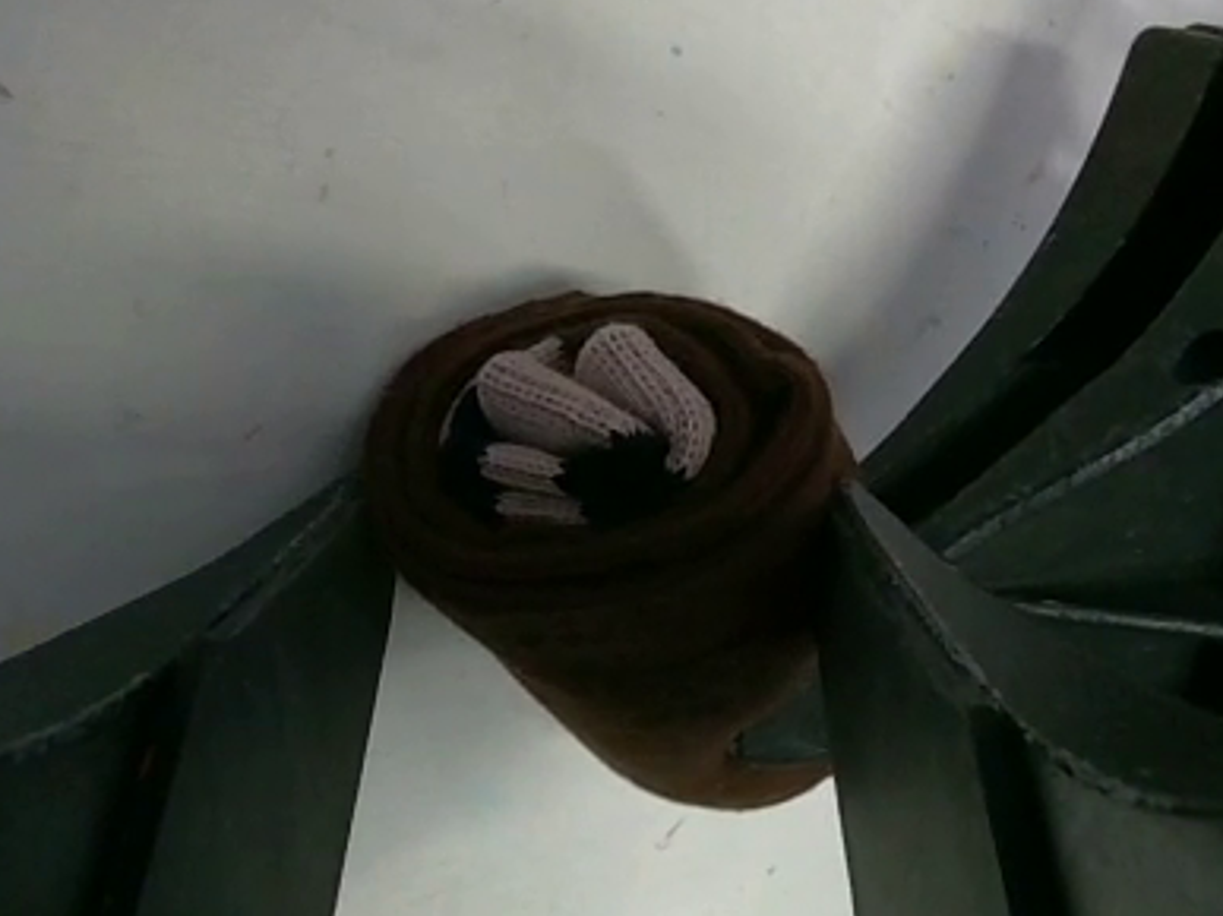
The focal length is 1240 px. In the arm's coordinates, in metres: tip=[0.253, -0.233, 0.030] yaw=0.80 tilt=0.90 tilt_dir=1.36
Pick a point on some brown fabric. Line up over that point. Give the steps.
Brown fabric: at (658, 630)
Where the gripper would land: (483, 438)
Offset right in the picture ≈ -0.007 m (measured parallel to the ground, though from here the point appears right of the landing spot)
Offset up in the picture ≈ -0.007 m
Picture right, in the arm's axes = (cos(yaw), sin(yaw)) = (cos(0.80), sin(0.80)) = (0.697, 0.717)
Picture up, in the arm's axes = (-sin(yaw), cos(yaw)) = (-0.717, 0.697)
Move = offset right × picture right + offset up × picture up = -0.007 × (0.697, 0.717) + (-0.007) × (-0.717, 0.697) = (0.000, -0.010) m
Target = tip + move = (0.253, -0.233) + (0.000, -0.010) = (0.253, -0.243) m
Distance to move = √(0.000² + (-0.010)²) = 0.010 m
Lined up before the move (within 0.02 m)? 0.010 < 0.02, so yes
